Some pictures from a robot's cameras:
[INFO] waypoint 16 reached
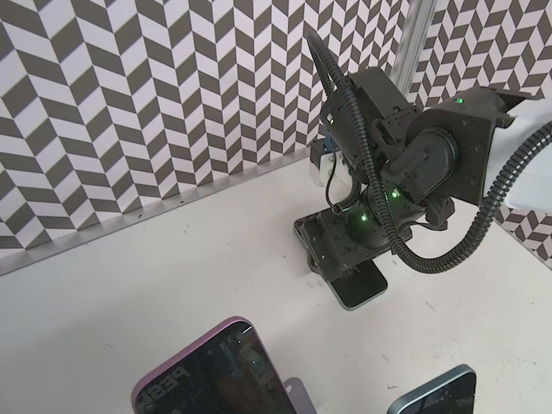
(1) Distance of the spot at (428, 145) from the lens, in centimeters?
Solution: Roughly 22.7 centimetres.
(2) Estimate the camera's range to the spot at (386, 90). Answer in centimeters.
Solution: Approximately 29.6 centimetres.
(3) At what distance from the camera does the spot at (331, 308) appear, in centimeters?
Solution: Close to 41.4 centimetres.
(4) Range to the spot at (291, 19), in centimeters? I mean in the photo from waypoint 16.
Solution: About 47.5 centimetres from the camera.
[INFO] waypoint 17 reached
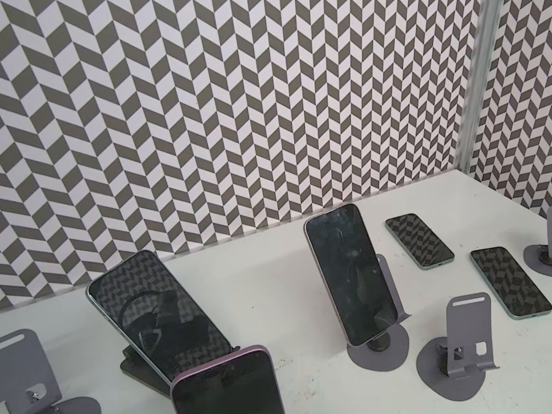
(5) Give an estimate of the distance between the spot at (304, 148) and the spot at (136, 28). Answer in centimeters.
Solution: My estimate is 30.1 centimetres.
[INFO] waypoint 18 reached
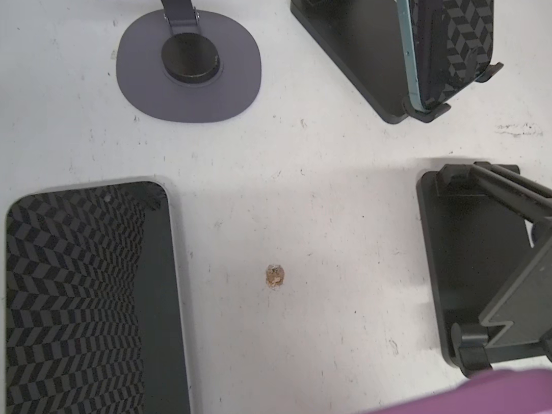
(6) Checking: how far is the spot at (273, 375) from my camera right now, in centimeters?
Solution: Roughly 17.7 centimetres from the viewpoint.
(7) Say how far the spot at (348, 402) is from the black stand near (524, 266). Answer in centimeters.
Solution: ~11.2 centimetres
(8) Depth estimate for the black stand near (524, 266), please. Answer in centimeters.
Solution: 11.0 centimetres.
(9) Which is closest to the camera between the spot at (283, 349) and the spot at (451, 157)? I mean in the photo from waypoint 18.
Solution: Pretty sure it's the spot at (283, 349).
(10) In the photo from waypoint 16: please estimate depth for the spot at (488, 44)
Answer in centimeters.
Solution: 50.3 centimetres or so.
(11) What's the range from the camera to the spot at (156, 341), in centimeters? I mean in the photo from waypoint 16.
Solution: Its depth is about 38.8 centimetres.
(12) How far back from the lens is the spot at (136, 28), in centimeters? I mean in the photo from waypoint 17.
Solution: It's 53.1 centimetres away.
